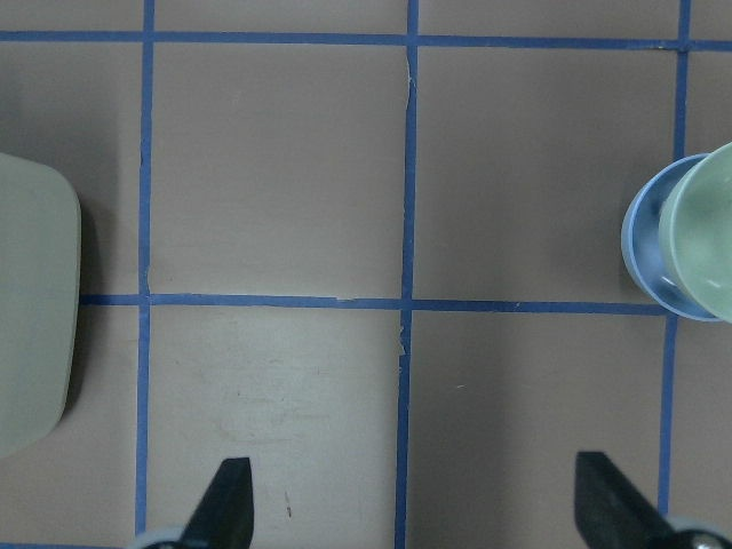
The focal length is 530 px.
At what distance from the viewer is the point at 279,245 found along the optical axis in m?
0.48

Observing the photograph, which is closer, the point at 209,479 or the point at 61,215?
the point at 61,215

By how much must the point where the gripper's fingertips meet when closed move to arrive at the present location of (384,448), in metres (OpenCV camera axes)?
(0.001, 0.103, 0.326)

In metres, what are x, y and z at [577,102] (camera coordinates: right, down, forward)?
(0.186, -0.155, 0.477)

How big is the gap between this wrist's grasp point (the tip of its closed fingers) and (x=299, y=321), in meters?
0.33

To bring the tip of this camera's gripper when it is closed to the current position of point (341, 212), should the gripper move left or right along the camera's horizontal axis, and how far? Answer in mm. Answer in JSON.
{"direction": "left", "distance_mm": 39}

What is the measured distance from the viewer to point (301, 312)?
0.48 m

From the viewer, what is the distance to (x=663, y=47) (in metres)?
0.47

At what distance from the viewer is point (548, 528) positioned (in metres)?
0.49

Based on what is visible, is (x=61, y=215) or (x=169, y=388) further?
(x=169, y=388)

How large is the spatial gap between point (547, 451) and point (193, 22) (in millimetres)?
508

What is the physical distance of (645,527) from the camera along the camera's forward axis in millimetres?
110

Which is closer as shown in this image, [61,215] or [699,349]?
[61,215]

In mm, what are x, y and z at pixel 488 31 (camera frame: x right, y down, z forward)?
(106, -218, 477)

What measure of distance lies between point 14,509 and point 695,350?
25.56 inches

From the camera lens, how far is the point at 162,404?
19.23 inches

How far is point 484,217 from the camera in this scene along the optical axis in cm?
48.1

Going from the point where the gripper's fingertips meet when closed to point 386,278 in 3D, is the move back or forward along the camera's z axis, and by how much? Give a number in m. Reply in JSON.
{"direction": "forward", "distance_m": 0.323}

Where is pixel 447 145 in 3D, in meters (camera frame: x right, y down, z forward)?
(0.070, -0.116, 0.479)

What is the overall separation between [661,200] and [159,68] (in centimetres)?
44.9

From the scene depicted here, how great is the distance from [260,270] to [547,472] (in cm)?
32.3

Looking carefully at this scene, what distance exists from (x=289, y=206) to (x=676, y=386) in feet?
1.28

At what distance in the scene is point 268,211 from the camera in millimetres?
483

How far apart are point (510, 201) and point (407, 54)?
0.16m

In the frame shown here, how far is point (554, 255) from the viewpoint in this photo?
0.48 m
